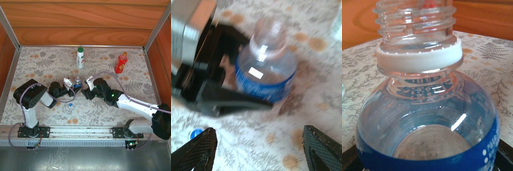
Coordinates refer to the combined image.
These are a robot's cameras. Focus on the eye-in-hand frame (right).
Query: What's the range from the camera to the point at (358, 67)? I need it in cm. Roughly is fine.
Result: 35
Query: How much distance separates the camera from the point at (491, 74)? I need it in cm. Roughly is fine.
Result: 33
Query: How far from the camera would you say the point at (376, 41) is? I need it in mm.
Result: 508
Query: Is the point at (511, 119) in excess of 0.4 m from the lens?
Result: No.
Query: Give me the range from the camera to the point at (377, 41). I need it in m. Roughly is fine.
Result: 0.51
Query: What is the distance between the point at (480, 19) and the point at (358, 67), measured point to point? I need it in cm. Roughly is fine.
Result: 53
